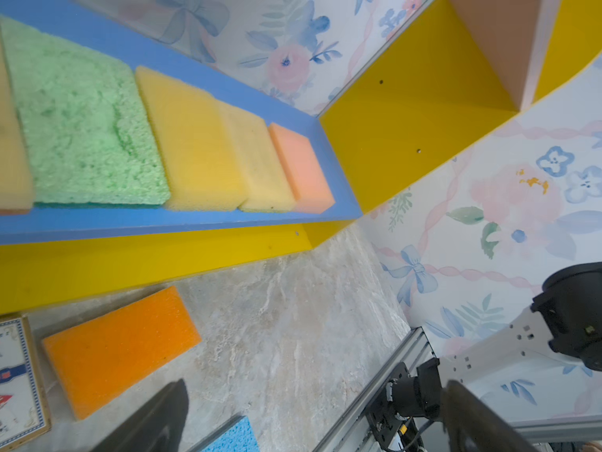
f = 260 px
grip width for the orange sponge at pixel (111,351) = 0.07m
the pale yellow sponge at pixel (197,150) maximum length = 0.11m
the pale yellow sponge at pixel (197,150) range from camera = 0.22m
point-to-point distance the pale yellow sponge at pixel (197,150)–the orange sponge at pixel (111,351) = 0.19m
